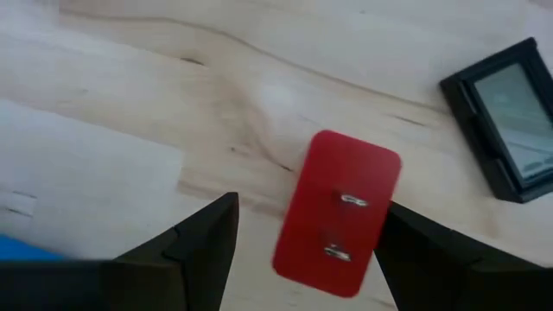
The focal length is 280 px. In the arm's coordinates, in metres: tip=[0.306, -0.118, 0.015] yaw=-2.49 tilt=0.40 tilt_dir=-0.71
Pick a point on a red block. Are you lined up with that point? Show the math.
Red block: at (336, 212)
Going straight down, the gripper lands at: (303, 205)
Gap right in the image ~ 0.010 m
Gap up in the image ~ 0.003 m
Image right, in the arm's axes = (cos(yaw), sin(yaw)) = (cos(-2.49), sin(-2.49)) = (-0.795, -0.606)
Image up, in the arm's axes = (-sin(yaw), cos(yaw)) = (0.606, -0.795)
Move = gap right * image right + gap up * image up = 0.010 * (-0.795, -0.606) + 0.003 * (0.606, -0.795) = (-0.006, -0.008) m
Goal = tip + move = (0.306, -0.118) + (-0.006, -0.008) = (0.300, -0.126) m
Length of the move = sqrt((-0.006)**2 + (-0.008)**2) = 0.010 m
Lined up (within 0.02 m)? 0.010 < 0.02, so yes
